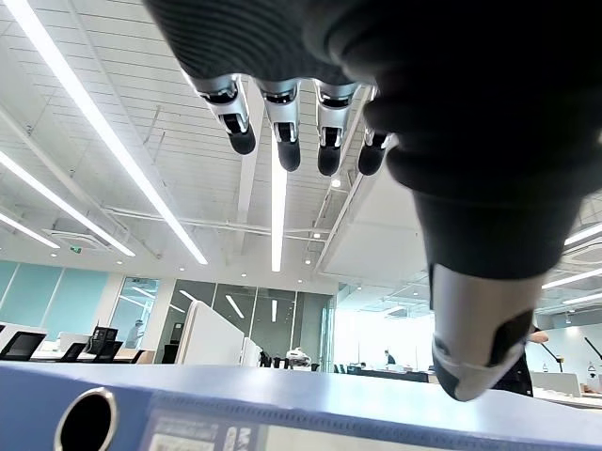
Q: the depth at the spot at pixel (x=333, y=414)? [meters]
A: It's roughly 0.09 meters from the lens.
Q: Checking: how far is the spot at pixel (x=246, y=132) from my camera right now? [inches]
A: 6 inches or so.
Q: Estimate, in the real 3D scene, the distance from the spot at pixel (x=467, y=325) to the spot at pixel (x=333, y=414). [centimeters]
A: Looks like 5 centimeters.
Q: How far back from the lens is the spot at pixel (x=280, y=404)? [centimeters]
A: Maybe 10 centimeters.
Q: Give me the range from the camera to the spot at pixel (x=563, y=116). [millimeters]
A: About 44 millimeters from the camera.
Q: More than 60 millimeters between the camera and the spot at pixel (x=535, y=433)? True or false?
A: True
